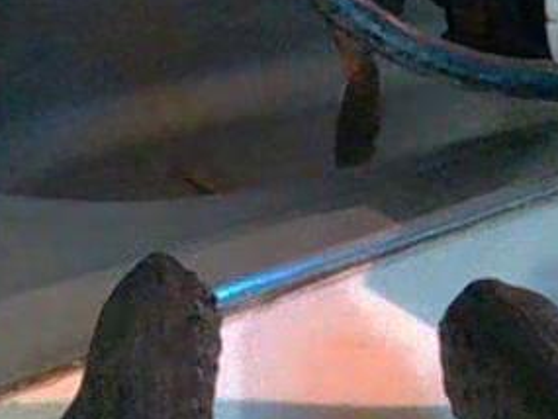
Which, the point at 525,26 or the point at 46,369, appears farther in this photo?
the point at 525,26

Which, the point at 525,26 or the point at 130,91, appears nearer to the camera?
the point at 525,26

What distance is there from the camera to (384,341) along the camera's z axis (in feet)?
0.44

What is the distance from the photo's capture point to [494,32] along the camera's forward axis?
0.17m

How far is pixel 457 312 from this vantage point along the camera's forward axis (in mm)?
98

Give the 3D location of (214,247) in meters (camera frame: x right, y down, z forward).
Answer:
(-0.012, 0.008, 0.150)

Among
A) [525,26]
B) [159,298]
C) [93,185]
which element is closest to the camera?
[159,298]

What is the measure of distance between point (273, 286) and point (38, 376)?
0.04m

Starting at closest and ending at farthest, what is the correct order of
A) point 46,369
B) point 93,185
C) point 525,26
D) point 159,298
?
point 159,298, point 46,369, point 525,26, point 93,185

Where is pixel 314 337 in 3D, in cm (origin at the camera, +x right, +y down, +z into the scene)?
(0.6, 2.2, 13.5)

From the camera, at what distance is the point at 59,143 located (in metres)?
0.47

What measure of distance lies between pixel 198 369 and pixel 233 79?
45.4 cm

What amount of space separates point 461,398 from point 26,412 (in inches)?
2.73

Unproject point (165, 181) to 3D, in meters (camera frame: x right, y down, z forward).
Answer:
(-0.068, -0.016, 0.472)

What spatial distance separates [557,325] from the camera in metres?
0.08

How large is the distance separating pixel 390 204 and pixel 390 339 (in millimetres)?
35

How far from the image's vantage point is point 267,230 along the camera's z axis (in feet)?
0.51

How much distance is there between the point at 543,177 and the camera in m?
0.17

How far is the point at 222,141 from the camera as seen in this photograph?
50.5cm

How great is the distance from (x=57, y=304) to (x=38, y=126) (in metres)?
0.34

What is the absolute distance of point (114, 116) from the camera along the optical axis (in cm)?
49.3

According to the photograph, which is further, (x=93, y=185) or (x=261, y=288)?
(x=93, y=185)
